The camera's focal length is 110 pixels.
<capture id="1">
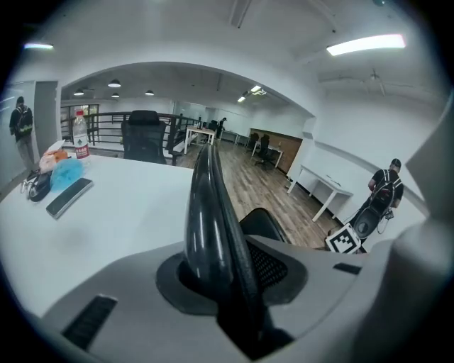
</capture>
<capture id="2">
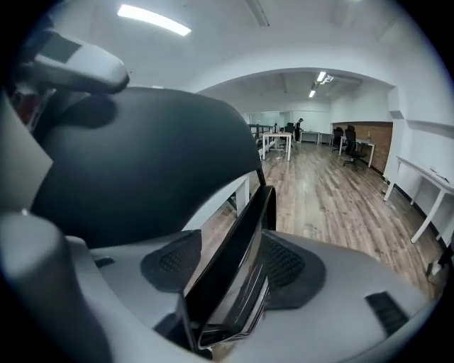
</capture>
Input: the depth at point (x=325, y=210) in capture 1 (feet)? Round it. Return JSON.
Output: {"value_ft": 7}
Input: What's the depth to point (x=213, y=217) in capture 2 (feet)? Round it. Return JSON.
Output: {"value_ft": 4}
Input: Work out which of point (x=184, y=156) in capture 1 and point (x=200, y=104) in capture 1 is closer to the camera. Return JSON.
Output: {"value": "point (x=184, y=156) in capture 1"}
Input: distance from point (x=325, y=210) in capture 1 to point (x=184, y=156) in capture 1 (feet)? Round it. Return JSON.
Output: {"value_ft": 13}
